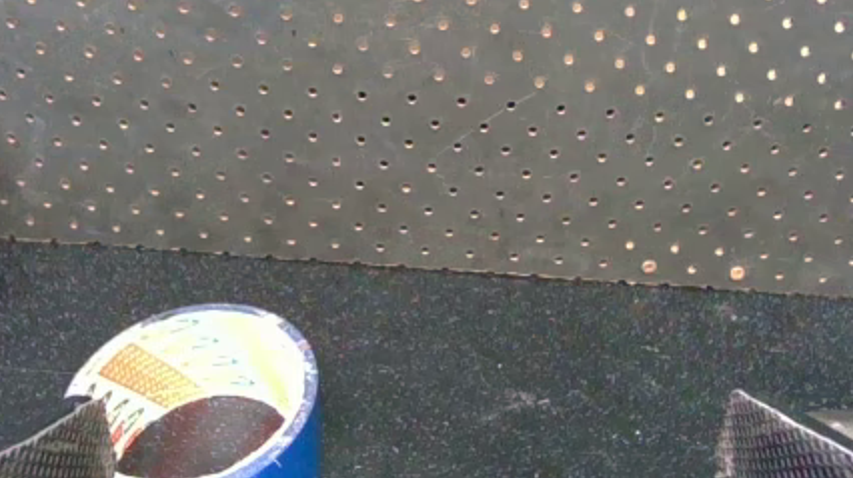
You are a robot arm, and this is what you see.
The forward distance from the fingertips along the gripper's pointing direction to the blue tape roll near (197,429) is 0.125 m.
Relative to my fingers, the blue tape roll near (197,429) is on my left.
